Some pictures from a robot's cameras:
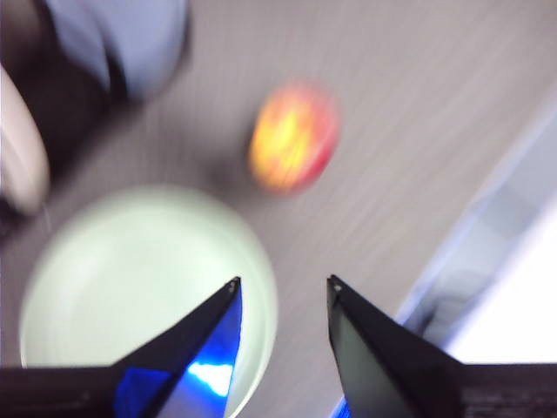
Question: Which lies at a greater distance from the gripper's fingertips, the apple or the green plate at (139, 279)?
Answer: The green plate

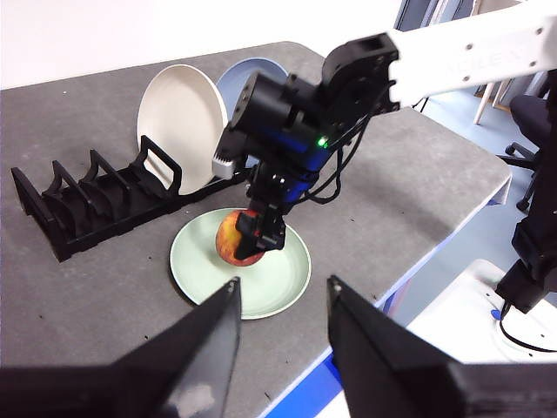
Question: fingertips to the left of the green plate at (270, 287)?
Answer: No

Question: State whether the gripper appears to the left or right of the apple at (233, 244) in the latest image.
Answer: Right

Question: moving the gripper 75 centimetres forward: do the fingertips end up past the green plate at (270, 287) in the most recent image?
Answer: Yes

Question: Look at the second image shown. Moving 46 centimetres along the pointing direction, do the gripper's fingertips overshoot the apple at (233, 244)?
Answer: Yes

